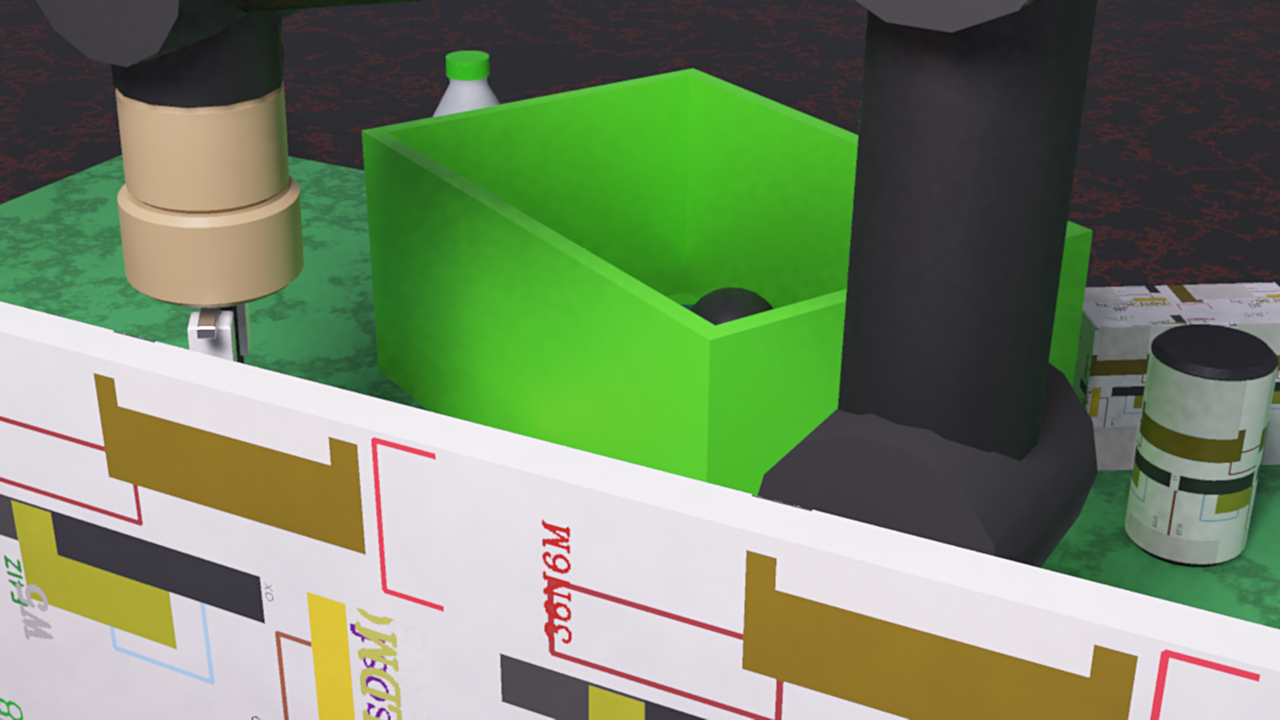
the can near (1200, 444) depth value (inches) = 36.1
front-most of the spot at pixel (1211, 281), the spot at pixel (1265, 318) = spot at pixel (1265, 318)
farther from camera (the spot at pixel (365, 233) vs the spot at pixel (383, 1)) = spot at pixel (365, 233)
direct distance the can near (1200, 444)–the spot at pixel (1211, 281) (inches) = 83.3
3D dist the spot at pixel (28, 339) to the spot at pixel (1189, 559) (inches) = 24.6
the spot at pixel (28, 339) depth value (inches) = 25.2
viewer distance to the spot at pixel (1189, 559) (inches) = 37.3
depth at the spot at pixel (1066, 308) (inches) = 37.8
